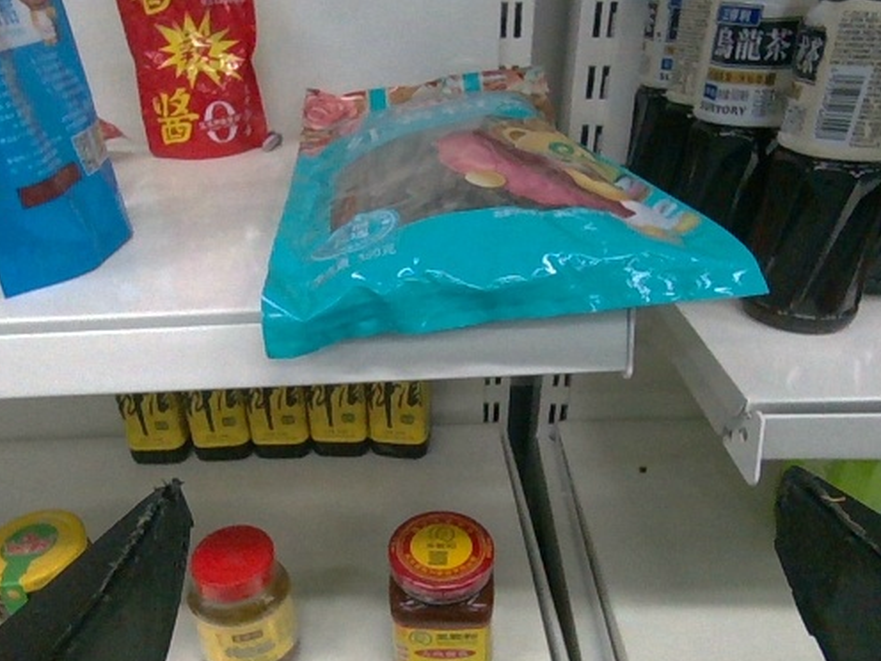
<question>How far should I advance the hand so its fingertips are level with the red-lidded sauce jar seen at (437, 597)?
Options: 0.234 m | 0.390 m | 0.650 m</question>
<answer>0.234 m</answer>
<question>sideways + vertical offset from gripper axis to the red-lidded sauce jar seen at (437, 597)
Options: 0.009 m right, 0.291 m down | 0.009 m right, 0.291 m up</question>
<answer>0.009 m right, 0.291 m down</answer>
